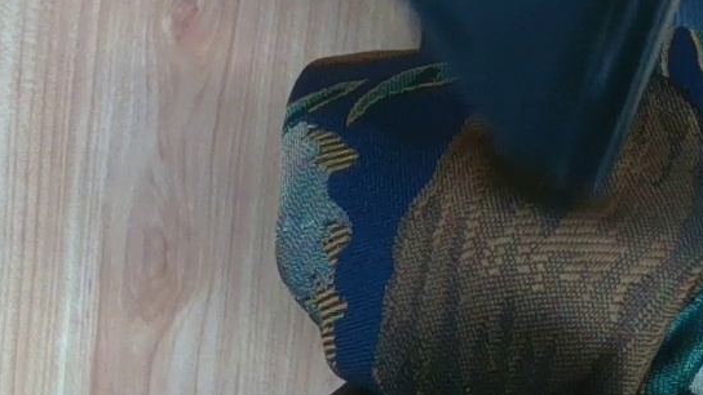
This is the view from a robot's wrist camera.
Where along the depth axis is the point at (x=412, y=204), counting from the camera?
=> 92 mm
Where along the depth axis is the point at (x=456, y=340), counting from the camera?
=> 90 mm
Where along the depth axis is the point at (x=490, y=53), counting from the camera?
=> 81 mm
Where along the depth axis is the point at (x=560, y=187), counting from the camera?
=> 88 mm
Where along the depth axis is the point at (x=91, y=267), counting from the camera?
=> 176 mm
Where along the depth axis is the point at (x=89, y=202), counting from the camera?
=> 174 mm
